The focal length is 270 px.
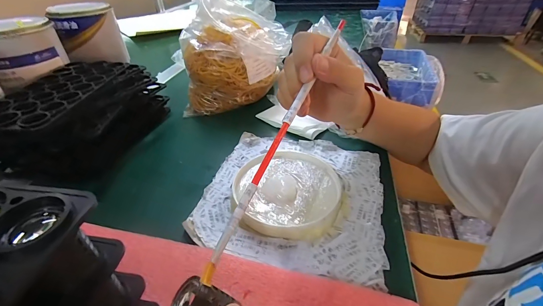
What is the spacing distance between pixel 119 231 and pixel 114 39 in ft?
1.336

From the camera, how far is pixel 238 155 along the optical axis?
1.221ft

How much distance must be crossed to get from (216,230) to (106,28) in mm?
446

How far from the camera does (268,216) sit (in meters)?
0.272

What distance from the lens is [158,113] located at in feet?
1.500

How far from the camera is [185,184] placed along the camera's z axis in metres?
0.338

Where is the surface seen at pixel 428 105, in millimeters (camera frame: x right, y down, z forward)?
(761, -232, 1303)

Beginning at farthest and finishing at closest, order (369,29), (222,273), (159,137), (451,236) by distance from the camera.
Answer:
1. (369,29)
2. (451,236)
3. (159,137)
4. (222,273)

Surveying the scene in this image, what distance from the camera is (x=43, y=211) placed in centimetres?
11.0

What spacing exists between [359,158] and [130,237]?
0.282 metres

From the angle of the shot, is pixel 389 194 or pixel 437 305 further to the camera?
pixel 437 305

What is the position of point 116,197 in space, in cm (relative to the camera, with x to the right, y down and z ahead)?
(-18.3, 5.3, 31.8)

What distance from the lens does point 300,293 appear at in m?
0.213

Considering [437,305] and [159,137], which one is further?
[437,305]

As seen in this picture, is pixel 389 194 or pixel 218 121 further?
pixel 218 121

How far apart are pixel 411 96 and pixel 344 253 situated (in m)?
1.232

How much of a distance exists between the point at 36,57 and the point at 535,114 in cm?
61.8

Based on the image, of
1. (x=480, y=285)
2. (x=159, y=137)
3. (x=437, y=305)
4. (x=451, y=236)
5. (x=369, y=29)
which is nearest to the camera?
(x=480, y=285)

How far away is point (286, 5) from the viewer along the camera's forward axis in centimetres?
119.8

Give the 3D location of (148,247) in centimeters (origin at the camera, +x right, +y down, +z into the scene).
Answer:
(-11.4, 8.8, 25.0)

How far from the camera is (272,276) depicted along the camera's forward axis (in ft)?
0.736

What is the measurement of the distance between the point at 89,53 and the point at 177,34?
0.473 metres

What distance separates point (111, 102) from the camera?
357 mm
